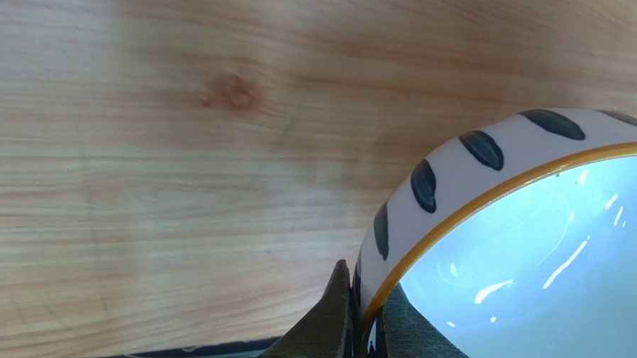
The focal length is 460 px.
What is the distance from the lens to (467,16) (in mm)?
131

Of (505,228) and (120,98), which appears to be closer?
(120,98)

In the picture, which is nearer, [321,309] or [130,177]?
[321,309]

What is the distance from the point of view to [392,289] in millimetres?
110

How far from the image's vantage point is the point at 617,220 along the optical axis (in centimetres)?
14.4

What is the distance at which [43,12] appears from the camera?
11.2 centimetres

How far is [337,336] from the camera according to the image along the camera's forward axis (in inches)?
3.36

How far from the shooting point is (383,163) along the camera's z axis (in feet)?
0.514

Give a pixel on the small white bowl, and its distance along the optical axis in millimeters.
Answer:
(572, 264), 158 millimeters

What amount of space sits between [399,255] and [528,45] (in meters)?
0.085

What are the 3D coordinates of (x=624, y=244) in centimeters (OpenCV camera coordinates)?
(10.4, 2.2, 14.5)

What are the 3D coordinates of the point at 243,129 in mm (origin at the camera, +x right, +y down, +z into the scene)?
(-21, -14, 139)

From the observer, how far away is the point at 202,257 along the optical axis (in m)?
0.166

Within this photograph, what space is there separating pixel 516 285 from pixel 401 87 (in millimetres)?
87

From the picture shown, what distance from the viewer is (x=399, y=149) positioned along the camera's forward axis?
155 millimetres

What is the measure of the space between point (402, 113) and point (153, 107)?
0.236ft

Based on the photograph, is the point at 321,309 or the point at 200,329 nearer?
the point at 321,309

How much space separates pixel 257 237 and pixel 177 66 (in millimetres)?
66
